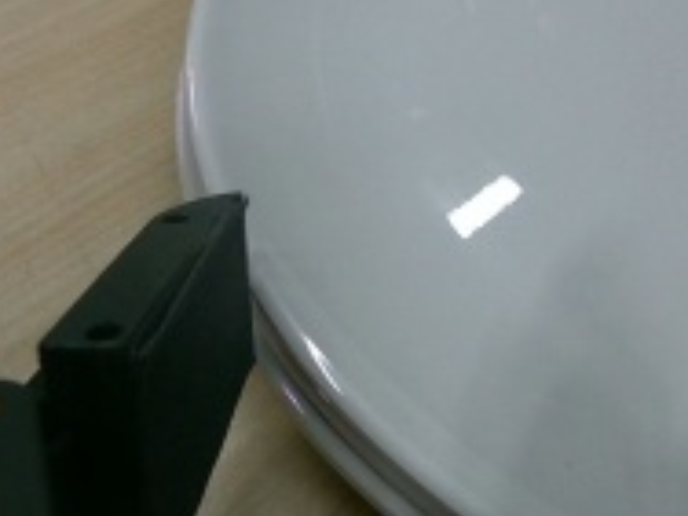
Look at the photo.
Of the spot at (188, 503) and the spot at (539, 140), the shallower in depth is the spot at (188, 503).
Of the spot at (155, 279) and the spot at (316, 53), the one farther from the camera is the spot at (316, 53).
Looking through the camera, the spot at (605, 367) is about 4.6 inches away.
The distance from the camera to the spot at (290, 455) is 5.0 inches.
